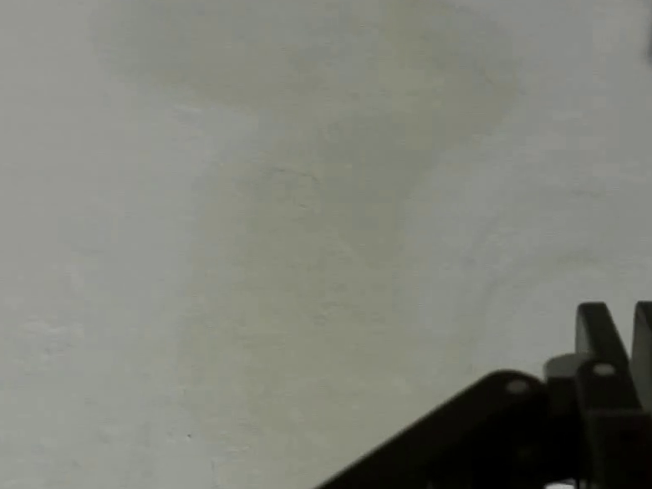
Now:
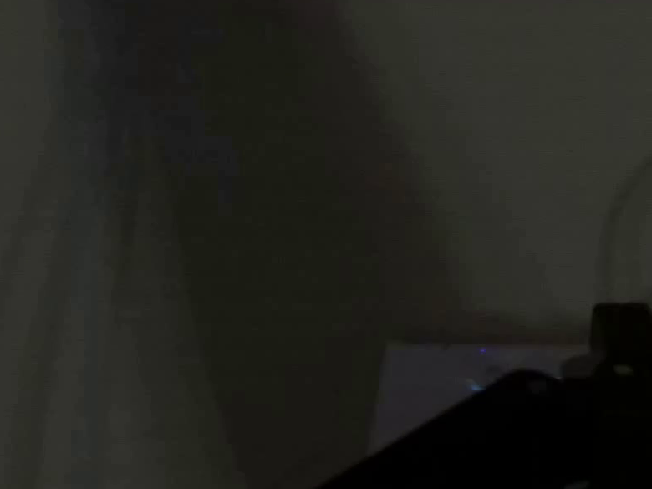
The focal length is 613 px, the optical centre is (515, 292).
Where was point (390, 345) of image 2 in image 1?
hidden
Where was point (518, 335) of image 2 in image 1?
hidden
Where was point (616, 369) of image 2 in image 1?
on the gripper
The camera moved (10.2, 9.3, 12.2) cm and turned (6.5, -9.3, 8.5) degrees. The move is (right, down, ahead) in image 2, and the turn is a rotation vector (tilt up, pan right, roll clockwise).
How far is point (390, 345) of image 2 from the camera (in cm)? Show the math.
Same point in image 1: hidden, so can't triangulate
Depth by eye ≈ 22.2 cm
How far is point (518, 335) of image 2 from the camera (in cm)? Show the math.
Same point in image 1: hidden, so can't triangulate
Depth by eye ≈ 22.1 cm
